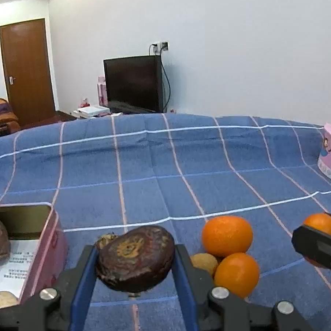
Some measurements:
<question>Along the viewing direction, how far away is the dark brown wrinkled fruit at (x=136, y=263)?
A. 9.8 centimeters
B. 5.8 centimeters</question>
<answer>A</answer>
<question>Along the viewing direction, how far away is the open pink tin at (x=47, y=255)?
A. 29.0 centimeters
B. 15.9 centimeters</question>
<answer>B</answer>
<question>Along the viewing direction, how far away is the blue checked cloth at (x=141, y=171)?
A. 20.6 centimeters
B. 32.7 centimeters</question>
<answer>B</answer>
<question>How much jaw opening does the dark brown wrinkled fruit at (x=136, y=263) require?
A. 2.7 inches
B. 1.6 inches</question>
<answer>B</answer>
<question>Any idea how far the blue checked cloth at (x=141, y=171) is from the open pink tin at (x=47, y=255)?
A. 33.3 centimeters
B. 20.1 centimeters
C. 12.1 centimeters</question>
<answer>B</answer>
